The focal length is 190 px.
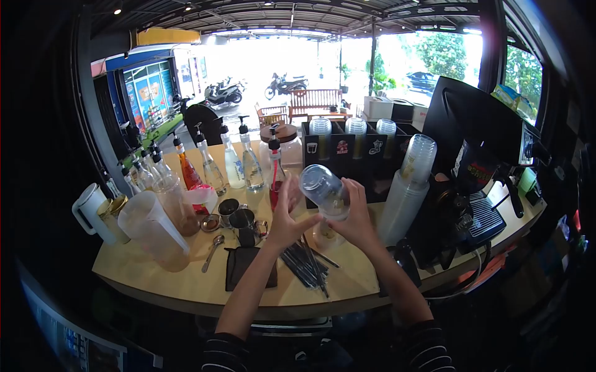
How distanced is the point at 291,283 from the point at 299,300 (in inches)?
1.93

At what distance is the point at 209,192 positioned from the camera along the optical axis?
1.973ft

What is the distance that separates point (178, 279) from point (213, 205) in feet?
0.953

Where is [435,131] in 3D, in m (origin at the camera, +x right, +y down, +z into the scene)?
(0.447, -0.205, 0.503)

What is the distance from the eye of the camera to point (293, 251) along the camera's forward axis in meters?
0.490

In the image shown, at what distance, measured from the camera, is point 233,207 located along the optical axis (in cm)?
56.9

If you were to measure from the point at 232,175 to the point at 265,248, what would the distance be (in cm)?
41.5

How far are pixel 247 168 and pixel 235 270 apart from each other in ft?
1.119

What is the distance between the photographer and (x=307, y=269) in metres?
0.451

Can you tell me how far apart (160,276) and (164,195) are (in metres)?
0.243

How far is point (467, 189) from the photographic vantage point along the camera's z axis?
0.305 metres

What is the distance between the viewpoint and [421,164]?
0.347 m

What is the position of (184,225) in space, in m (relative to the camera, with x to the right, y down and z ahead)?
(-0.396, 0.112, 0.552)

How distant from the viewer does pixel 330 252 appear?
1.631 feet

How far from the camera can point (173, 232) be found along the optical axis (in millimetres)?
355

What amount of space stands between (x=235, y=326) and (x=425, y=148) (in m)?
0.515

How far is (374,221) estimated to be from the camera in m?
0.619

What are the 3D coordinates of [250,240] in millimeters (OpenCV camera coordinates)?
(-146, 138, 517)
